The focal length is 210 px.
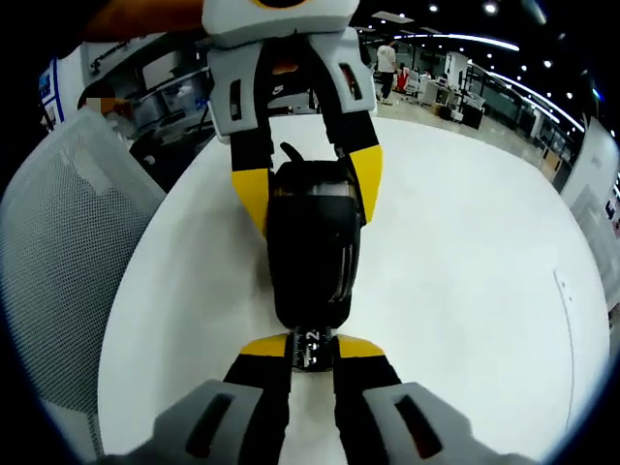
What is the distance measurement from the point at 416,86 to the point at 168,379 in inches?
219.34

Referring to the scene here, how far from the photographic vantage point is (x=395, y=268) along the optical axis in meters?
0.160

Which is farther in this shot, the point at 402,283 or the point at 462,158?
the point at 462,158

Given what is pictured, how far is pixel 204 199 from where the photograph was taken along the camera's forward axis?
0.719 feet

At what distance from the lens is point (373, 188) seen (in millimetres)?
119

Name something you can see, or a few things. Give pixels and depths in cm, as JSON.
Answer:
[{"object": "blade", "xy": [312, 340], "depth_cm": 10.4}]

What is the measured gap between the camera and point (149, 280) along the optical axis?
14.7 centimetres

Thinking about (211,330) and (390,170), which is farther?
(390,170)

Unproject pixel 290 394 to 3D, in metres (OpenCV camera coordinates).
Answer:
(-0.015, 0.097, 0.101)

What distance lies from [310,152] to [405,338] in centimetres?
26.4

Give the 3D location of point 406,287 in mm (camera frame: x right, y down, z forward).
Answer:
(74, 38, 149)

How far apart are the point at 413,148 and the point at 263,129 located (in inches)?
12.22

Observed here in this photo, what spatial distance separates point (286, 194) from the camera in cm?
8.8

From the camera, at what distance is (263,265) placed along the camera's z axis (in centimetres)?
16.2

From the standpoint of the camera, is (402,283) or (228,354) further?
(402,283)

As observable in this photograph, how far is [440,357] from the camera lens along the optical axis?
0.111m

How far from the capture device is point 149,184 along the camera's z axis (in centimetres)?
20.9

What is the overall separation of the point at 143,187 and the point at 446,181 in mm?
427
